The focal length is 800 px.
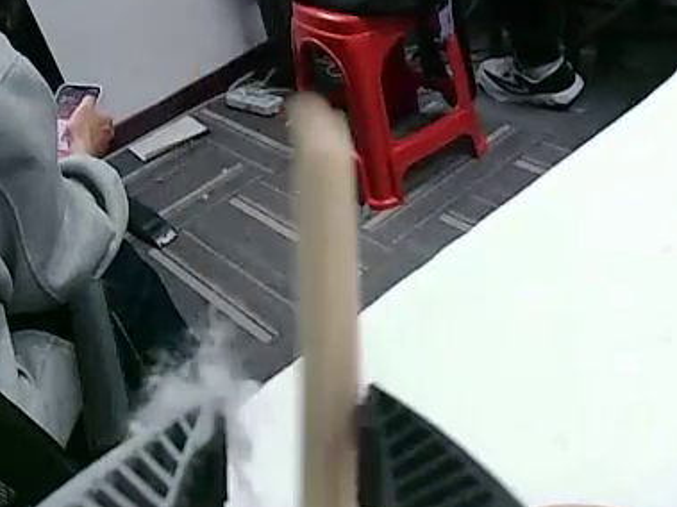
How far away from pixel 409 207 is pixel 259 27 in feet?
3.055

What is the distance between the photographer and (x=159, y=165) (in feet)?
7.023

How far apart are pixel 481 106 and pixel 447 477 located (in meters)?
1.994

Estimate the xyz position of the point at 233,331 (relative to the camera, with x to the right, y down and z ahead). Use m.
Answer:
(-0.206, 0.153, 1.567)

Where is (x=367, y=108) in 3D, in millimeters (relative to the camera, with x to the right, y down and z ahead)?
(60, -310, 1735)

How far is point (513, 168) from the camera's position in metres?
1.807

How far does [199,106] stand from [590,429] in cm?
205.9

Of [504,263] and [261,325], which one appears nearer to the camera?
[504,263]

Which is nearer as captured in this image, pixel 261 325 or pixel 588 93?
pixel 261 325

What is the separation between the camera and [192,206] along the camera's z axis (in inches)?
77.18

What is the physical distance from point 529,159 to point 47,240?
128.3 centimetres

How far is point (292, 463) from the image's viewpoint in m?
0.440

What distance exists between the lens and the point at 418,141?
5.952 feet

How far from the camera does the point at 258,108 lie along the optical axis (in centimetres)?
226.1

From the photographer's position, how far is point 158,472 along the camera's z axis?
0.107 meters

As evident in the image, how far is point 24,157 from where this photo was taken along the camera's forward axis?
2.354 feet
